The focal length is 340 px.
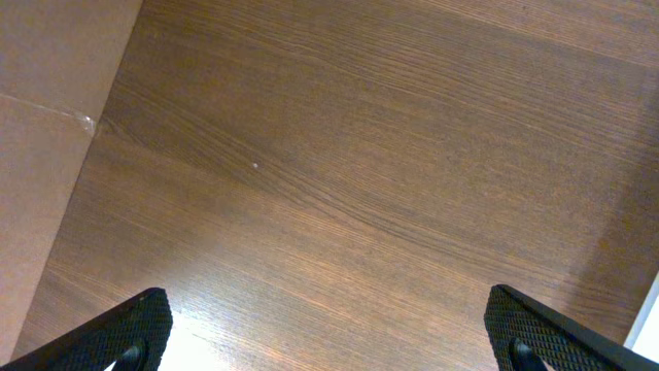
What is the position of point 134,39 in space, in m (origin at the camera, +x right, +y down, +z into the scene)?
(-0.266, -0.199, 0.449)

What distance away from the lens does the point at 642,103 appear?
14.03 inches

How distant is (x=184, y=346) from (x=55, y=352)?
16.17 inches

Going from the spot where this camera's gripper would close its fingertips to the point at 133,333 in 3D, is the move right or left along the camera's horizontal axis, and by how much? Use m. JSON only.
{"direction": "left", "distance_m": 0.046}

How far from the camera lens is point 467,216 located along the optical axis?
375 mm

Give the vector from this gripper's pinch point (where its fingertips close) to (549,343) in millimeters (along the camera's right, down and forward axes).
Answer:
(47, -1, -26)

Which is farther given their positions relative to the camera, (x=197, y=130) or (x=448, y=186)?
(x=197, y=130)

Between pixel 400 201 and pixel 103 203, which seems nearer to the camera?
pixel 400 201

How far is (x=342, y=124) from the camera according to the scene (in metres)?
0.401

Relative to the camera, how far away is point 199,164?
42.4 cm

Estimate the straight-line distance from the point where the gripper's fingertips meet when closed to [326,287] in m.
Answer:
0.308

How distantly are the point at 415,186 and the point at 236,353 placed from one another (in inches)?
11.56

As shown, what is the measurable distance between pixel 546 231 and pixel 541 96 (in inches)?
5.91

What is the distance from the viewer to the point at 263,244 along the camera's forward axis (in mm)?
406

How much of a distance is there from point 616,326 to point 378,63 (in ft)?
1.261

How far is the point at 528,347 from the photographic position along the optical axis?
77mm

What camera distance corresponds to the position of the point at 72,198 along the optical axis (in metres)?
0.446

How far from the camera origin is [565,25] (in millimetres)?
372

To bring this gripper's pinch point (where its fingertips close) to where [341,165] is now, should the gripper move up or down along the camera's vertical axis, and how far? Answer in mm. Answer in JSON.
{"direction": "up", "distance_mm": 59}

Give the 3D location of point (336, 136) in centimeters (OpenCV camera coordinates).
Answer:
(0.6, -6.0, 40.1)

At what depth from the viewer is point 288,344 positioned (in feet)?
1.292

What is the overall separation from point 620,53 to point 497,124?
14.9 cm

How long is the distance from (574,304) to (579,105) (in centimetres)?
21.6

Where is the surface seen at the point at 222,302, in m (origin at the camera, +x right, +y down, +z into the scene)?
(-0.132, 0.142, 0.408)

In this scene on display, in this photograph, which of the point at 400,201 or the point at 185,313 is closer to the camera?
the point at 400,201
